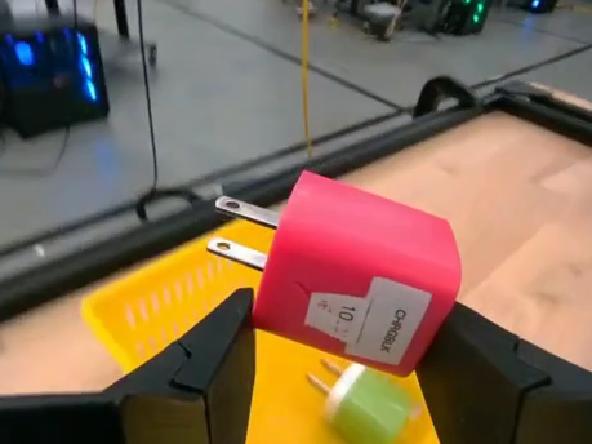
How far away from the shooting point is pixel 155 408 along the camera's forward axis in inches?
1.79

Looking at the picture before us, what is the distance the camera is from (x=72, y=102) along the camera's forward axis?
2103mm

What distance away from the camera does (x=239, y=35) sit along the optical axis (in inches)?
141.05

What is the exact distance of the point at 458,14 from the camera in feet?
13.681

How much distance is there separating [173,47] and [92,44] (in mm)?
1231

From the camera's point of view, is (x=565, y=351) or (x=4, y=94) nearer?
(x=565, y=351)

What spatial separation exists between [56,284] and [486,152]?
44.4cm

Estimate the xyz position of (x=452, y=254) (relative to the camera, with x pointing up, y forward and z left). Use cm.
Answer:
(-0.7, 8.7, -3.3)

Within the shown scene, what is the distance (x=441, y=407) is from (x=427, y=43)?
438.2 cm

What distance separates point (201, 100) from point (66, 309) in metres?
2.406

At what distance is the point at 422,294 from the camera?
0.084 meters

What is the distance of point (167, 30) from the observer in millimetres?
3511

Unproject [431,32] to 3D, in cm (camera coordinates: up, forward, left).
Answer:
(189.6, 422.2, -135.8)

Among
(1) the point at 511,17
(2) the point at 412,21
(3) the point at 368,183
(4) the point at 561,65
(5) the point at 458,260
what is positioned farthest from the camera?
(1) the point at 511,17

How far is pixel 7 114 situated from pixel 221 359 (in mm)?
2472

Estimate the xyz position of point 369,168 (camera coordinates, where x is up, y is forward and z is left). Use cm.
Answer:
(5.4, 42.3, -7.4)

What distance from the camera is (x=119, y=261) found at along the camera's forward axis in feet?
0.906

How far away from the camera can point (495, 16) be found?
203.97 inches

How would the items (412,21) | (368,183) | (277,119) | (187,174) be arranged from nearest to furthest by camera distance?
(368,183), (187,174), (277,119), (412,21)

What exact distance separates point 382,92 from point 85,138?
6.171 ft

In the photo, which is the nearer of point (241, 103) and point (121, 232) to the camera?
point (121, 232)

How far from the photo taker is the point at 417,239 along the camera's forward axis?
89 mm

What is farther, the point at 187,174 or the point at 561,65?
the point at 561,65
